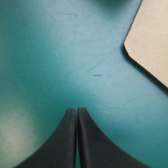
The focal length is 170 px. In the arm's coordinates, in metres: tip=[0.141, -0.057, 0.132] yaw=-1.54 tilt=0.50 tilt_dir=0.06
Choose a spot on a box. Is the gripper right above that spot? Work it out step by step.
Box: at (163, 45)
Where the gripper would land: (77, 113)
Offset right in the picture ≈ 0.094 m
Offset up in the picture ≈ 0.069 m
Picture right, in the arm's axes = (cos(yaw), sin(yaw)) = (cos(-1.54), sin(-1.54)) = (0.031, -1.000)
Picture up, in the arm's axes = (-sin(yaw), cos(yaw)) = (1.000, 0.031)
Move = offset right × picture right + offset up × picture up = 0.094 × (0.031, -1.000) + 0.069 × (1.000, 0.031) = (0.072, -0.092) m
Target = tip + move = (0.141, -0.057) + (0.072, -0.092) = (0.213, -0.149) m
Length of the move = √(0.072² + (-0.092)²) = 0.117 m
Lined up (within 0.02 m)? 0.117 ≥ 0.02, so no
